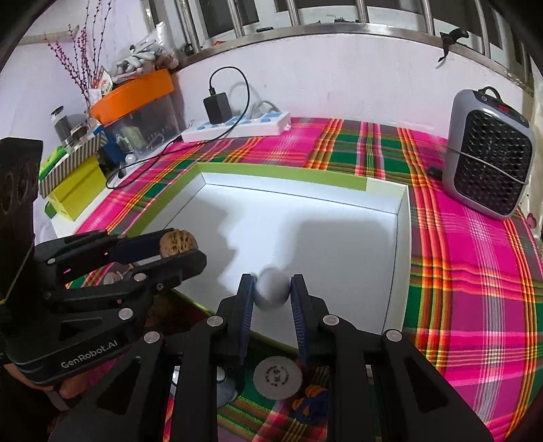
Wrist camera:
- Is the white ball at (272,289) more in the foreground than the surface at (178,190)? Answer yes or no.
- Yes
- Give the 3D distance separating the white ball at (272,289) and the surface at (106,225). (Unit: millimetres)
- Around 321 millimetres
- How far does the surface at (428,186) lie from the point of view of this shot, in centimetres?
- Around 19.4 centimetres
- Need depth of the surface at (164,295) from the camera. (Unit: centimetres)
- Around 13.6 centimetres
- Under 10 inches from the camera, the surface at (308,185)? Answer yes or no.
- Yes
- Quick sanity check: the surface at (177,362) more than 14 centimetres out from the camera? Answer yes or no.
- No
